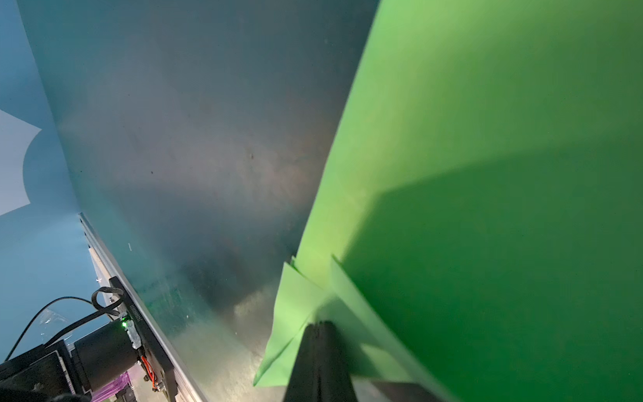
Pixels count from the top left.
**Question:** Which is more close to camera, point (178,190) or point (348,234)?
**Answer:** point (348,234)

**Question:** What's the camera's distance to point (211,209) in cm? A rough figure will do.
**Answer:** 13

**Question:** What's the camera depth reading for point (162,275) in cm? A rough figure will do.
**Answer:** 22

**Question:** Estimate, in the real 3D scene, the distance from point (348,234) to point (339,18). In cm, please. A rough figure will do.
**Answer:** 5

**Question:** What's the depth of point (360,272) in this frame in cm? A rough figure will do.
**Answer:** 8

